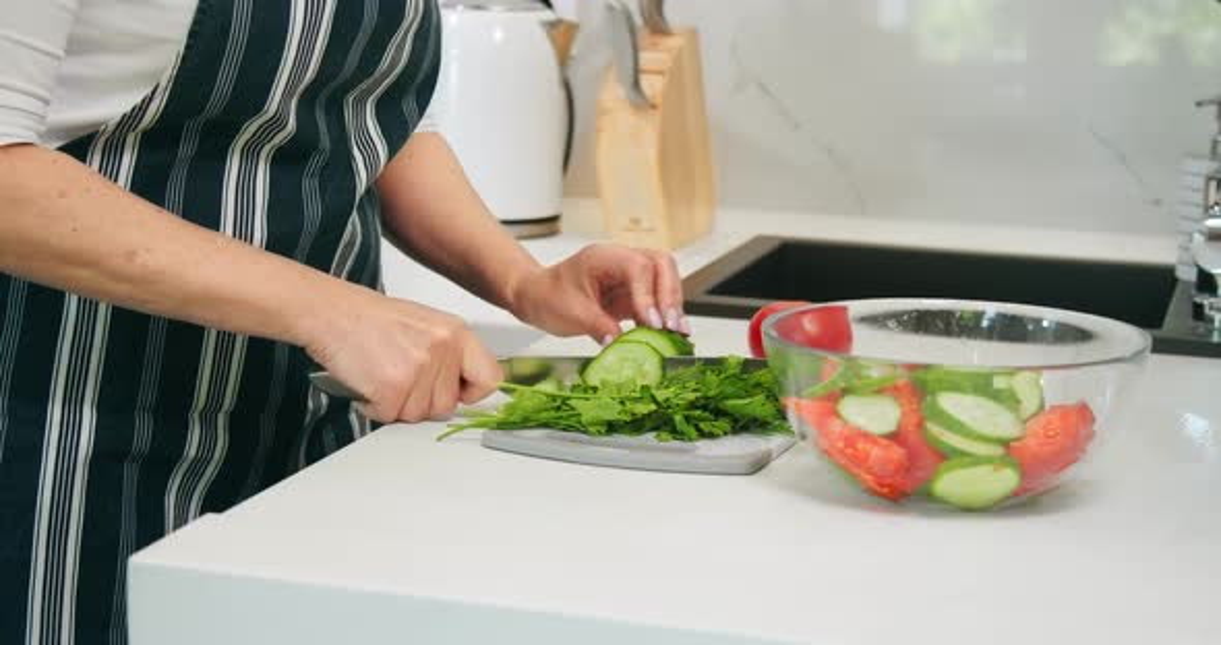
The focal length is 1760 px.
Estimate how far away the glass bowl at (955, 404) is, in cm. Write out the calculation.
Edges: (760, 339), (1150, 351)
Physical size ≈ 22.2 cm
Size in pixels = √((1150 − 760)² + (351 − 339)²) = 390 px
Distance = focal length × physical size / size in pixels = 1760 × 22.2 / 390 = 100.2 cm
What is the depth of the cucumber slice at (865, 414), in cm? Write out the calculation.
Edges: (836, 410), (901, 410)
Physical size ≈ 3.7 cm
Size in pixels = 901 − 836 = 65 px
Distance = focal length × physical size / size in pixels = 1760 × 3.7 / 65 = 100.2 cm
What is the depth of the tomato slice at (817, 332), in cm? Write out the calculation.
Edges: (773, 328), (852, 329)
Physical size ≈ 5.2 cm
Size in pixels = √((852 − 773)² + (329 − 328)²) = 79 px
Distance = focal length × physical size / size in pixels = 1760 × 5.2 / 79 = 115.8 cm
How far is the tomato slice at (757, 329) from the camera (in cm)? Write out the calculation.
Edges: (797, 301), (752, 357)
Physical size ≈ 5.5 cm
Size in pixels = √((797 − 752)² + (357 − 301)²) = 72 px
Distance = focal length × physical size / size in pixels = 1760 × 5.5 / 72 = 134.4 cm
